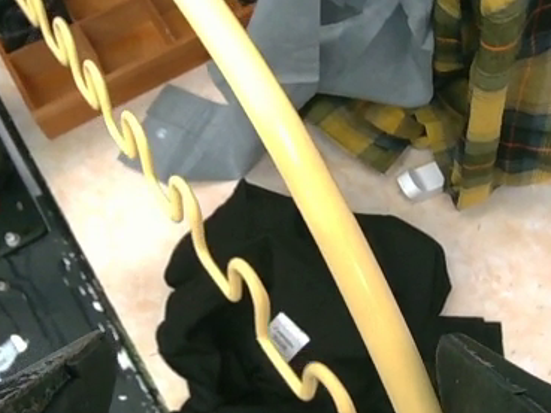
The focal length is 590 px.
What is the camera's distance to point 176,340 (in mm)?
491

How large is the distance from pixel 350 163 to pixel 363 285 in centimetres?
53.1

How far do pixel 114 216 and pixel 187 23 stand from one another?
257mm

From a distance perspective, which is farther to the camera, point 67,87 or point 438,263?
point 67,87

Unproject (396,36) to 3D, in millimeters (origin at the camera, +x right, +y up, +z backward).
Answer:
(114, 159, -557)

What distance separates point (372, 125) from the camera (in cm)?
64.4

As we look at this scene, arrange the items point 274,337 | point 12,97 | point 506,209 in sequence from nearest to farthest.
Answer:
point 274,337 → point 506,209 → point 12,97

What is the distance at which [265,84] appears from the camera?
122 millimetres

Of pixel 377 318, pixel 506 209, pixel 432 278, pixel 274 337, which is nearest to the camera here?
pixel 377 318

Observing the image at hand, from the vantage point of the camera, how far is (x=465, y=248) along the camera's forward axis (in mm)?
595

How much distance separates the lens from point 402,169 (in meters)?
0.63

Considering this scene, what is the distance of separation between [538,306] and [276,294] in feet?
0.93

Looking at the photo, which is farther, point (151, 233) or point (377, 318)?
point (151, 233)

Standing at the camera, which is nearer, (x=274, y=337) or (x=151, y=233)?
(x=274, y=337)

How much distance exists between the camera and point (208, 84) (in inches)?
27.14

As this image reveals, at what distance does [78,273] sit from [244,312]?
20.3cm

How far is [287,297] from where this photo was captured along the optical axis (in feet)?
1.49

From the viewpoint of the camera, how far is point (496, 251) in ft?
1.94

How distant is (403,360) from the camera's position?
0.12 metres

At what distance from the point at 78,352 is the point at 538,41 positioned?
1.325 ft

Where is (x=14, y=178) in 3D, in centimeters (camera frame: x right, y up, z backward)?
(-28.2, 3.0, -64.0)

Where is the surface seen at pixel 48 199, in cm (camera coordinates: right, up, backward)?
(-24.4, 0.7, -63.6)

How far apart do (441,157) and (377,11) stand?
0.17 m
